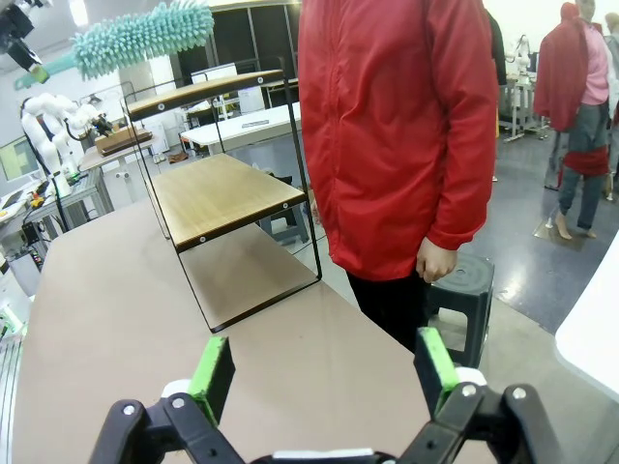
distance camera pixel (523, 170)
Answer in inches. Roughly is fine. ~109 in
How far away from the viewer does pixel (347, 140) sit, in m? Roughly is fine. ~0.60 m
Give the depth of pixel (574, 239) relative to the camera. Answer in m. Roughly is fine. ~1.77 m
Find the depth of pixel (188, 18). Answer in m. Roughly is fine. ~0.56 m
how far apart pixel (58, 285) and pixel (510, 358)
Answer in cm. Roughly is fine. ~158 cm
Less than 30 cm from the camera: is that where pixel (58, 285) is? nope
